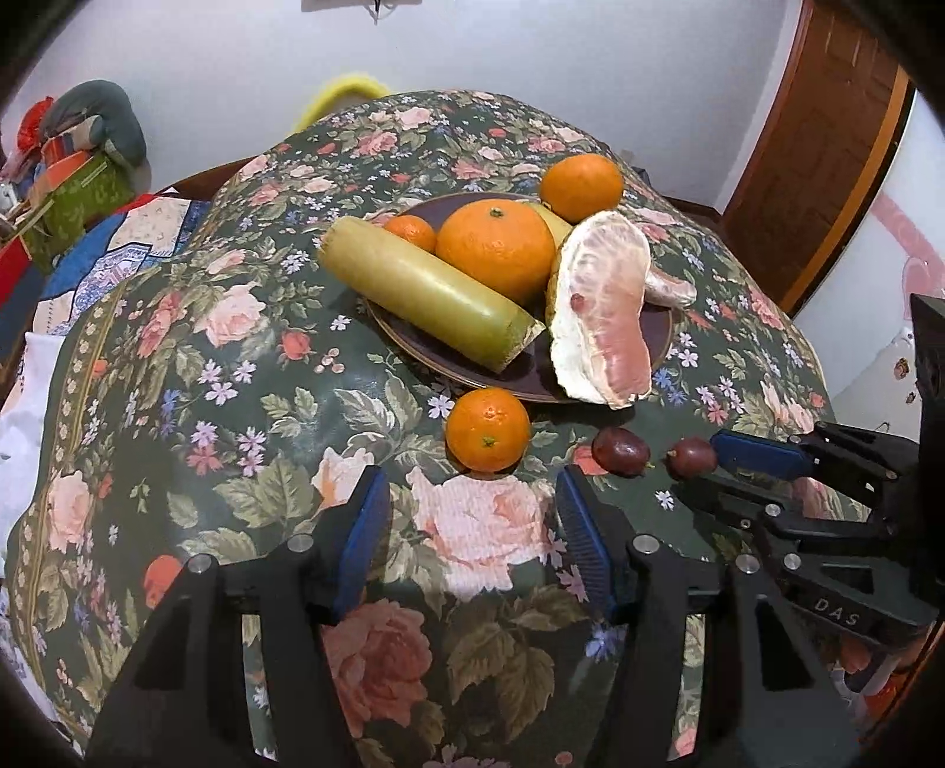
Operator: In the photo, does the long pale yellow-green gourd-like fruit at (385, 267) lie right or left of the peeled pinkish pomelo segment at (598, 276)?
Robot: Left.
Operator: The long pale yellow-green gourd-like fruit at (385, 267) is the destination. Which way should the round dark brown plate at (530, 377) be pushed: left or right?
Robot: Left.
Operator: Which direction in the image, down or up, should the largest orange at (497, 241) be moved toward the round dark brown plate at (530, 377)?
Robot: Down.
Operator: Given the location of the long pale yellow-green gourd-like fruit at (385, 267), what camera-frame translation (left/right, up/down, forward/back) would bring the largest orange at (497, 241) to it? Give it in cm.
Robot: Left: 5.1 cm; down: 1.7 cm; back: 1.2 cm.
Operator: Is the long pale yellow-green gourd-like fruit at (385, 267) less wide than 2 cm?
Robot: No.
